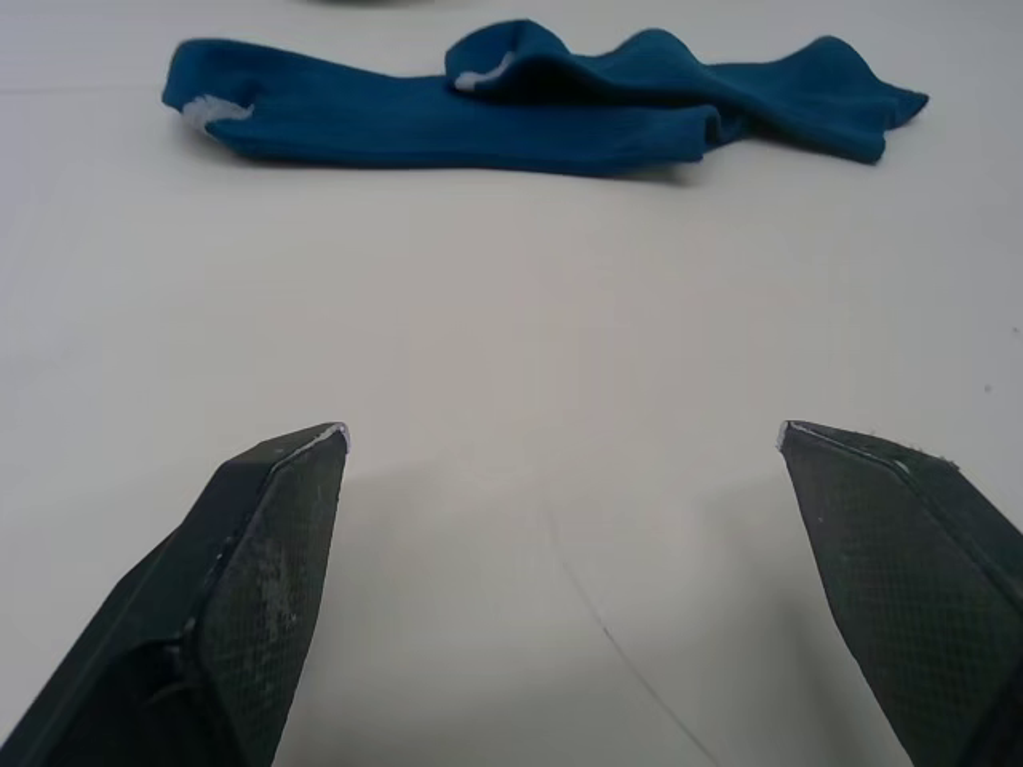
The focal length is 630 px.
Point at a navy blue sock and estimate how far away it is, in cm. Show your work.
Location: (520, 104)
Edges: (167, 85), (918, 111)
Size in pixels = sqrt((918 - 167)**2 + (111 - 85)**2) = 751 px
True size ~ 30.8 cm
Distance from the camera = focal length * true size / size in pixels = 630 * 30.8 / 751 = 25.8 cm
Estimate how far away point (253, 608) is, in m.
0.064
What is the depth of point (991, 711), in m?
0.058
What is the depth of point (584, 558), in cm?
11.6
